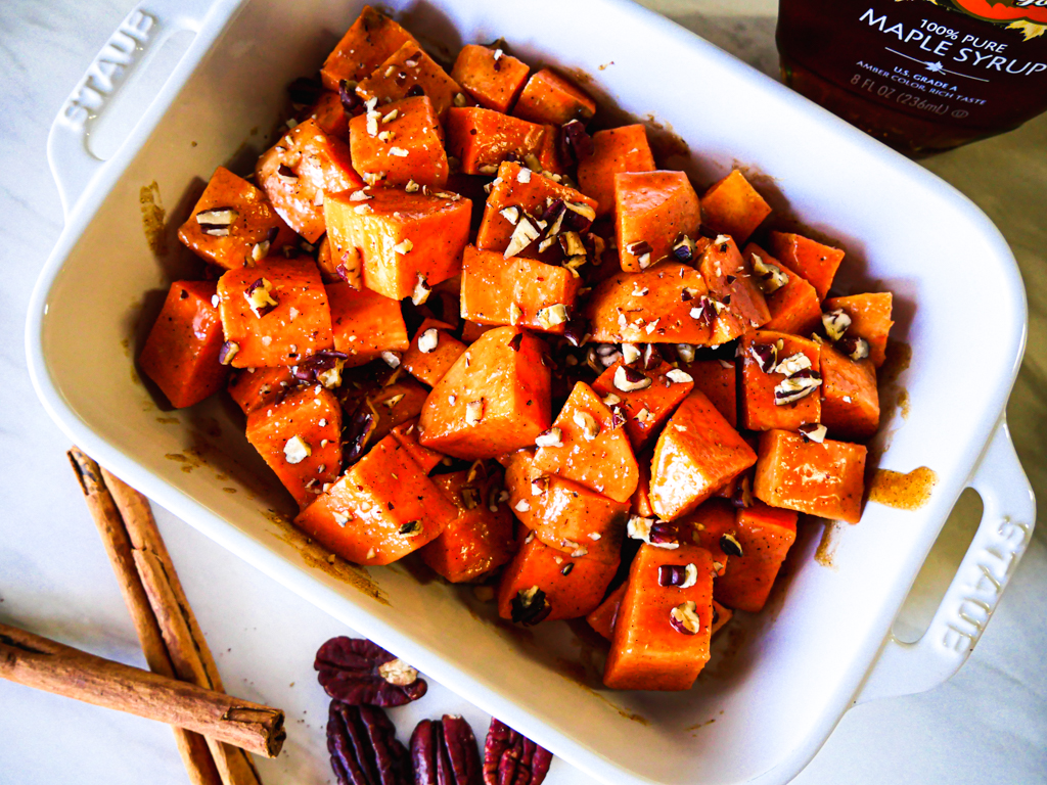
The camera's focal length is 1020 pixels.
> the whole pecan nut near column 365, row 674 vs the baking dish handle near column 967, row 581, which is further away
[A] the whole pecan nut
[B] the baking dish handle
[A]
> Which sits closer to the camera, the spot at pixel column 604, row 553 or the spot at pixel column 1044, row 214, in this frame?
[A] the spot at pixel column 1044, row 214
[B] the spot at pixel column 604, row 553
[B]
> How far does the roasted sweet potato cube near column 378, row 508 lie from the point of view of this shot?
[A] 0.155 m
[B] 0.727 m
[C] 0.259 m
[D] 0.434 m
[C]
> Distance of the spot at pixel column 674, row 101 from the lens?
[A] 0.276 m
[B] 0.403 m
[A]
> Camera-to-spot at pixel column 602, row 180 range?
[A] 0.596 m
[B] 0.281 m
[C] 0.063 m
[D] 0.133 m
[B]
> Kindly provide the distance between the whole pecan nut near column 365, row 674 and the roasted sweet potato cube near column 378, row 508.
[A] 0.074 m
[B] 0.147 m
[A]
